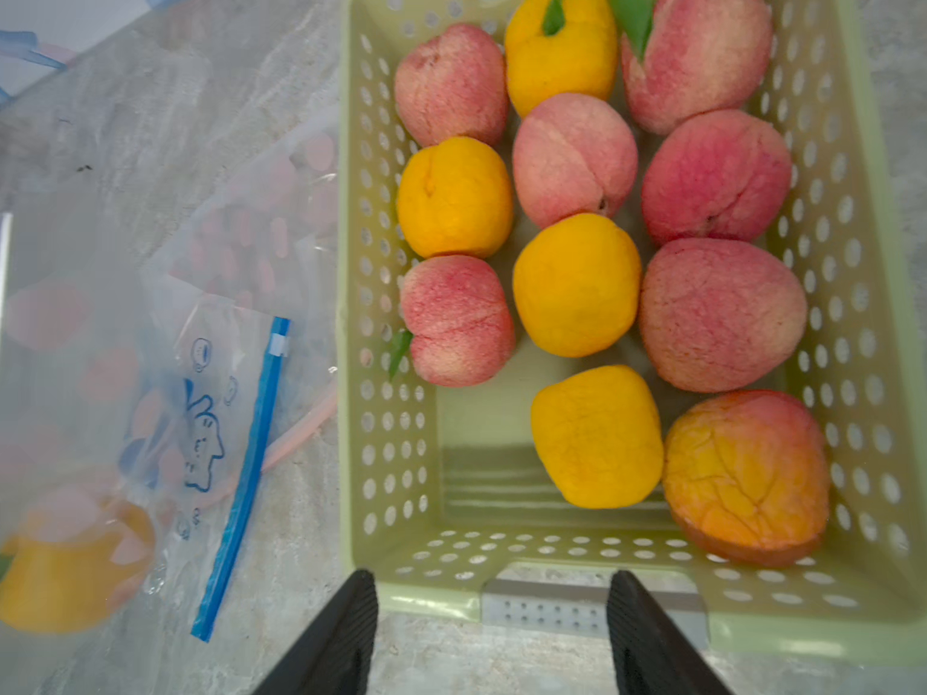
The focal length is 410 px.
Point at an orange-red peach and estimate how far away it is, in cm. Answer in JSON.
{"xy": [747, 476], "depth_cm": 15.3}
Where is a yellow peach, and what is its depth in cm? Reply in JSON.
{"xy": [76, 565], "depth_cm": 19.2}
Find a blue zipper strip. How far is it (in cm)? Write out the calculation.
Pixel: (249, 464)
Endpoints: (203, 640), (287, 319)
Apparent size = sqrt((287 - 203)^2 + (640 - 319)^2) = 332 px
Physical size: about 23.5 cm
Distance from the camera = focal length * physical size / apparent size = 410 * 23.5 / 332 = 29.0 cm
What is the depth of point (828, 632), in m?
0.125
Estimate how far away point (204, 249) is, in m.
0.354
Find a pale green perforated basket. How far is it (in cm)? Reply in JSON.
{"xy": [380, 402], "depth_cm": 21.2}
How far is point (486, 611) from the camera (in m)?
0.160
